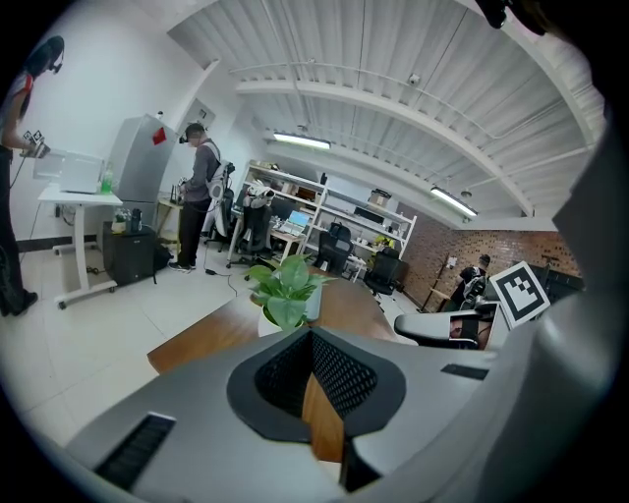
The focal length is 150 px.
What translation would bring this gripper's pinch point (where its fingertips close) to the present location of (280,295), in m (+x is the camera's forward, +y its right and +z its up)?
(0.182, -0.071, -0.043)

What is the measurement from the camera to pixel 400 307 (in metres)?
3.22

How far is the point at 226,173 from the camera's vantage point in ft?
4.47

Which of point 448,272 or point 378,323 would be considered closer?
point 378,323

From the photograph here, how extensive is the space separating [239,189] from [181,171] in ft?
5.36

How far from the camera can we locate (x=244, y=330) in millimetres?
309

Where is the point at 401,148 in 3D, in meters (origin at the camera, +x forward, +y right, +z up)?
(2.196, 1.665, 1.846)

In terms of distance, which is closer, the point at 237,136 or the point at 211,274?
the point at 211,274

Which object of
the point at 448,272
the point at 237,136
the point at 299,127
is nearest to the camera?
the point at 299,127

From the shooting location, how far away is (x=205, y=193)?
1.29 metres

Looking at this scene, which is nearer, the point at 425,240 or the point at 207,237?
the point at 207,237

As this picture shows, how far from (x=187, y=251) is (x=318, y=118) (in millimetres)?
3034

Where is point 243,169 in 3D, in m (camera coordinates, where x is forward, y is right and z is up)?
(3.056, -1.597, 1.848)

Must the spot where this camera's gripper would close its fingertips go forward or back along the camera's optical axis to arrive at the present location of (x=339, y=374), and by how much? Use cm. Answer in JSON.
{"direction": "back", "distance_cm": 4.1}

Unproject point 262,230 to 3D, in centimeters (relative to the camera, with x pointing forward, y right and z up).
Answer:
(192.0, -65.0, 24.0)

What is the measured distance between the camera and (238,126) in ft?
7.58

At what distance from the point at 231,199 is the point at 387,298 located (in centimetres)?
416.4

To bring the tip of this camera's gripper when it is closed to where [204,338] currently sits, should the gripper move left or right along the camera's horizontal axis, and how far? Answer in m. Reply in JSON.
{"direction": "left", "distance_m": 0.226}

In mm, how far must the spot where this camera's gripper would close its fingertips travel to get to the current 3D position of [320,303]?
510

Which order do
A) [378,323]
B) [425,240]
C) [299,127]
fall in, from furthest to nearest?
[425,240] → [299,127] → [378,323]

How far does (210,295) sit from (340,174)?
3711mm

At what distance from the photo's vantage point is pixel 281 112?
91.69 inches

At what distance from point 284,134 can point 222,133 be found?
3.761 ft

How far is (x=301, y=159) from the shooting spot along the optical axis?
138.24 inches

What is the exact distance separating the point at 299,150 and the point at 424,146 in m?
2.89

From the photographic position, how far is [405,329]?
0.15m

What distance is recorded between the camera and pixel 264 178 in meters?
3.64
